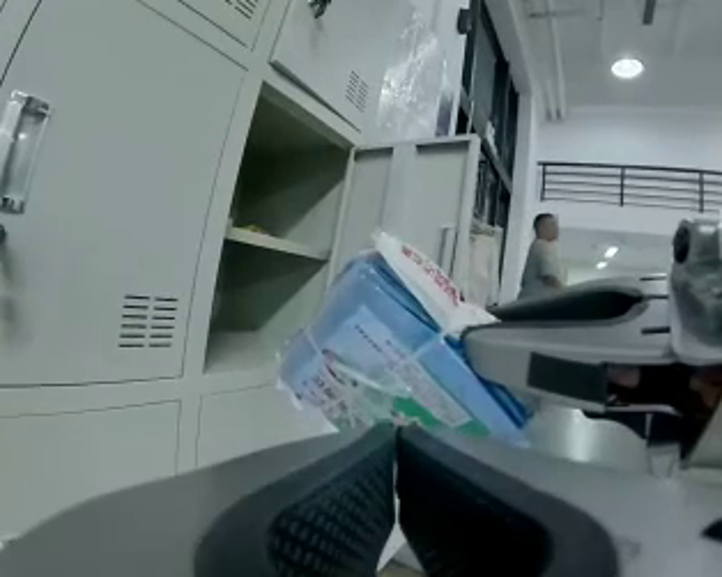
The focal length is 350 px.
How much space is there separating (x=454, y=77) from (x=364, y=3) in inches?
72.41

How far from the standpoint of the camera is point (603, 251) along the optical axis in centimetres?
489.9

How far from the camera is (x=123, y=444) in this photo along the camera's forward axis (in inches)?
14.51

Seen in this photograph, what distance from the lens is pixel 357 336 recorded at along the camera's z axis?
0.18m

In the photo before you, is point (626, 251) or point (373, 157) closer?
point (373, 157)

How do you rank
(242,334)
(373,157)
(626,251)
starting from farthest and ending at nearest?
1. (626,251)
2. (242,334)
3. (373,157)

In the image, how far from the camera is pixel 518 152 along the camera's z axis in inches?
201.33

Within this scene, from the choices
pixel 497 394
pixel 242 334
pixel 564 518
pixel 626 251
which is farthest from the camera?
pixel 626 251

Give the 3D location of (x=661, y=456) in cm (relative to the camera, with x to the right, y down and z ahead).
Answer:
(13.4, 8.1, 11.9)

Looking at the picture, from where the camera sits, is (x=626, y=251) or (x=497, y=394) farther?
(x=626, y=251)

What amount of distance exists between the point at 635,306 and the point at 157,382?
477 millimetres

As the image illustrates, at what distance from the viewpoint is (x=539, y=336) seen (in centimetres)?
14.5

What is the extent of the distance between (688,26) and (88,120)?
20.192 feet

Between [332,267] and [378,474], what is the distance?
0.57m

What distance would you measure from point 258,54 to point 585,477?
56.1 cm

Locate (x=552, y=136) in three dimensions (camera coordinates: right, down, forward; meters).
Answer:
(3.450, -2.722, 5.326)

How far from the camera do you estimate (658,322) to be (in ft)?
0.38

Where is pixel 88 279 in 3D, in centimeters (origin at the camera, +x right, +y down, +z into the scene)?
(-28.6, -0.4, 32.0)

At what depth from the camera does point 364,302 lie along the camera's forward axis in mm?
178

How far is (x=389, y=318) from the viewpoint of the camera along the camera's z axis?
178mm

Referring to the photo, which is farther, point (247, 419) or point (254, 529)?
point (247, 419)

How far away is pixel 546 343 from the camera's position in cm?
13.9

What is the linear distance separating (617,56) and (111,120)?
21.285 feet
